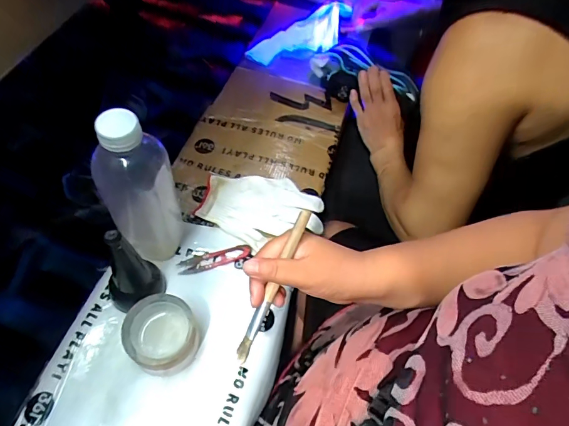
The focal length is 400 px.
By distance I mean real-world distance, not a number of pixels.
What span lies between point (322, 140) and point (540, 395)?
584 millimetres

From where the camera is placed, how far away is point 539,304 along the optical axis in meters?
0.228

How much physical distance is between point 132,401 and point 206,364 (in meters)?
0.091

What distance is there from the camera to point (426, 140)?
52.8cm

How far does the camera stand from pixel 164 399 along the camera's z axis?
0.465m

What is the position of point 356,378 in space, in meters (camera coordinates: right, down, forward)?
(0.060, 0.138, 0.332)

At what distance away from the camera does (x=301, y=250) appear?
372 mm

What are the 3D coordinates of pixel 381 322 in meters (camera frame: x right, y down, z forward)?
(0.093, 0.104, 0.381)

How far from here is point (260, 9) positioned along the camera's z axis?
3.464 feet

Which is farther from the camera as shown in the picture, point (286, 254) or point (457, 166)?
point (457, 166)

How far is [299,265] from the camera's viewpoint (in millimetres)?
362

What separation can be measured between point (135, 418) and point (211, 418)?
3.39 inches

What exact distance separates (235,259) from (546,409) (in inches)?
17.00

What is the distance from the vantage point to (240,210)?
2.021 ft

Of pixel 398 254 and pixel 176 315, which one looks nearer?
pixel 398 254

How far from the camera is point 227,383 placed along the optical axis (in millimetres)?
477

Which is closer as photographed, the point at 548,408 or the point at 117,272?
the point at 548,408

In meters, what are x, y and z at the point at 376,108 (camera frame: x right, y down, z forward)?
(0.174, -0.197, 0.751)

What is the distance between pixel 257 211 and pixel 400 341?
324mm

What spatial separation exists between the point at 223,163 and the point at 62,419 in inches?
16.27

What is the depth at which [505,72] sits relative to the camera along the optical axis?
523 mm

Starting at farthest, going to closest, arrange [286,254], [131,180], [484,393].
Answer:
[131,180] > [286,254] > [484,393]

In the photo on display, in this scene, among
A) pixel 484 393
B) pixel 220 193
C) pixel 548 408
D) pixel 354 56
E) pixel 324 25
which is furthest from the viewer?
pixel 324 25
